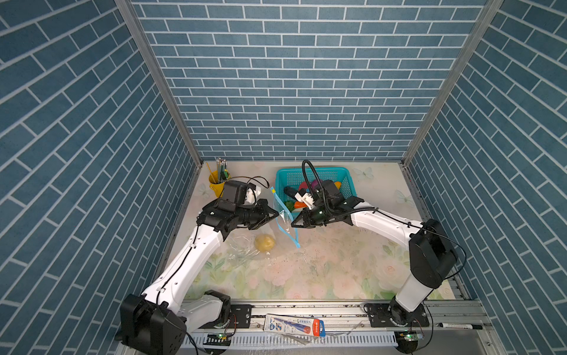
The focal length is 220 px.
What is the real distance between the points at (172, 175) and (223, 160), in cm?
25.6
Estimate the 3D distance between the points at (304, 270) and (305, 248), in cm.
8.9
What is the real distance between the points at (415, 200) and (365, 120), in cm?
46.9
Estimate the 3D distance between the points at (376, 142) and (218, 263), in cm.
96.8
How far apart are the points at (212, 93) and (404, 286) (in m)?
1.013
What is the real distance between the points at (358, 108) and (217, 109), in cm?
66.1
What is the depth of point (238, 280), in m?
0.832
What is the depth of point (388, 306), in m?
0.771
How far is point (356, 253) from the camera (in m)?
0.900
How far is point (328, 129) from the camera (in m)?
1.105
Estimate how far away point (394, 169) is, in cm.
122.6
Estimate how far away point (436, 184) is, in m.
1.019
